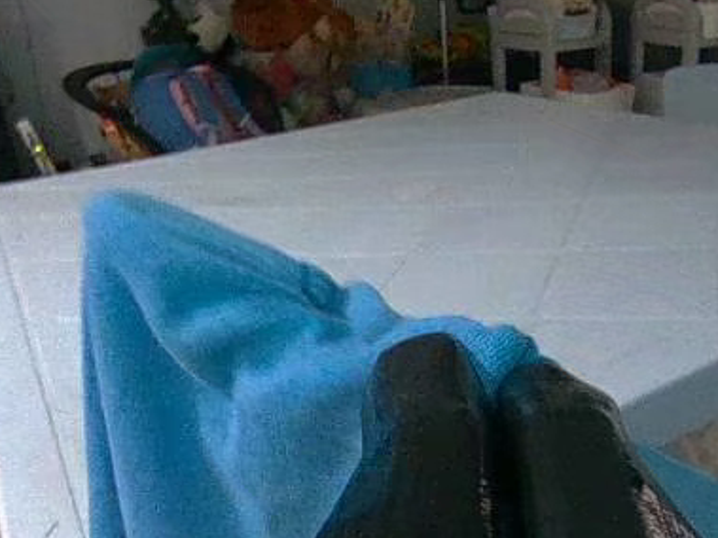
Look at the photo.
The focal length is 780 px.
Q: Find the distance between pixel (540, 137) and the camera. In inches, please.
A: It's about 37.5 in away.
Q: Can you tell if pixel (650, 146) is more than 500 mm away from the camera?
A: Yes.
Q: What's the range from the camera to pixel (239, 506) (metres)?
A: Roughly 0.126 m.
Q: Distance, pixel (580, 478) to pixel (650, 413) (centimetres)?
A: Looks like 36.5 cm.
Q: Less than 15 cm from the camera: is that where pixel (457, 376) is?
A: Yes.
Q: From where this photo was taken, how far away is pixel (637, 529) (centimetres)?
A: 6.0 cm.
